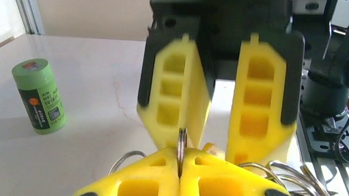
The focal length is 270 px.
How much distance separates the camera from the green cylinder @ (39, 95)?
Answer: 37.8 centimeters.
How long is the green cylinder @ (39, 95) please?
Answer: 11.6 centimeters.
